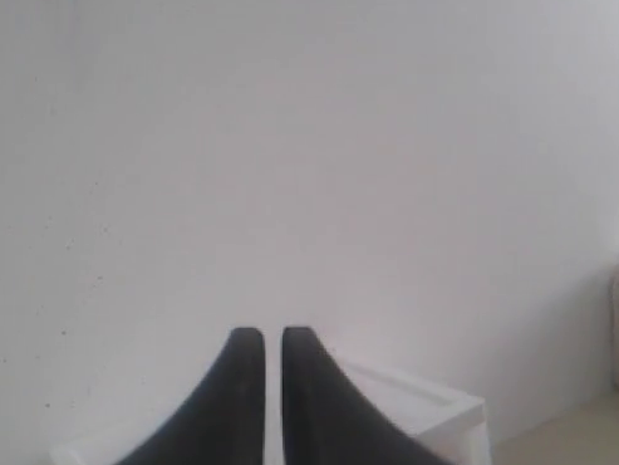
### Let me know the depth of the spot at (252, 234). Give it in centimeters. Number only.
69.6

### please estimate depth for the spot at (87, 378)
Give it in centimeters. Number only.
61.4

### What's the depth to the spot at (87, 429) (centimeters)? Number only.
61.8

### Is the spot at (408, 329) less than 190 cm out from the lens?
Yes.

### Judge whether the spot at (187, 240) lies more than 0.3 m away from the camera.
Yes.

